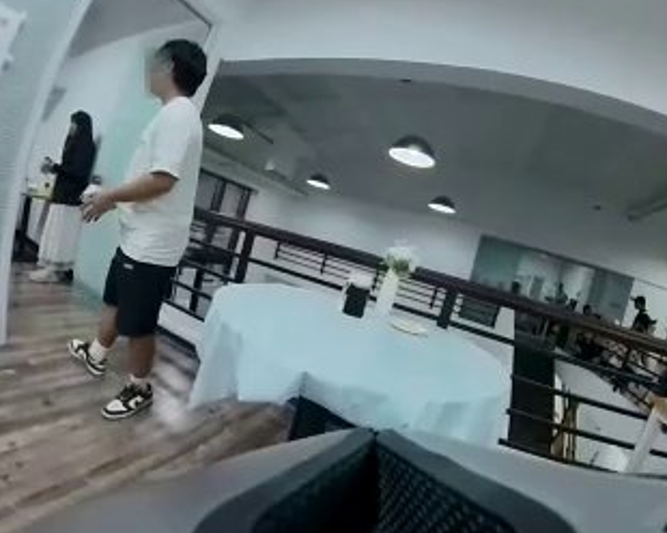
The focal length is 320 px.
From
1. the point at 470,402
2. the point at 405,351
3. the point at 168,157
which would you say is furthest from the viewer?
the point at 168,157

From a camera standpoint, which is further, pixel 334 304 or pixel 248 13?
pixel 248 13

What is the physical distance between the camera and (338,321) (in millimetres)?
1059

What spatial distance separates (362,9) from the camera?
1812mm

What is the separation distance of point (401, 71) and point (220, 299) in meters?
1.70

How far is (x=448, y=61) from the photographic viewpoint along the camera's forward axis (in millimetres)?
1582

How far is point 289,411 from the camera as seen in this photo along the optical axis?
177.6 centimetres

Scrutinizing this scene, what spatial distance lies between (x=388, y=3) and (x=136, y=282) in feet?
7.08

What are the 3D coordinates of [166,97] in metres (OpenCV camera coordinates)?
(-0.762, -0.756, 1.320)

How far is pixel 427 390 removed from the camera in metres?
0.65

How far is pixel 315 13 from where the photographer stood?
1946 mm

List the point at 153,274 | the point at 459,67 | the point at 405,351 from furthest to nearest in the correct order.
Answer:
the point at 459,67 > the point at 153,274 > the point at 405,351

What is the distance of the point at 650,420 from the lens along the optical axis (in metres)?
0.92

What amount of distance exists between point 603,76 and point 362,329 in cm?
183.5

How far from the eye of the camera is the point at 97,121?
2510 mm

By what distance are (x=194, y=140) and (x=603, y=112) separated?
2.11 m

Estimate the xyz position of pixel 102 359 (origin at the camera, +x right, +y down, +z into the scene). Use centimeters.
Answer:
(-127.8, 50.1, 158.6)

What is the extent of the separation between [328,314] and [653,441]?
149.6 cm

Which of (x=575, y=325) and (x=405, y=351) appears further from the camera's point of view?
(x=575, y=325)

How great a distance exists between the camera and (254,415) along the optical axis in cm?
164.9

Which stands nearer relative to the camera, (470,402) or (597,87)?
(470,402)

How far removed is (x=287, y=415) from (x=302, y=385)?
1.26 meters

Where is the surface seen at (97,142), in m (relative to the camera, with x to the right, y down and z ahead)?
(-2.083, -1.078, 2.491)
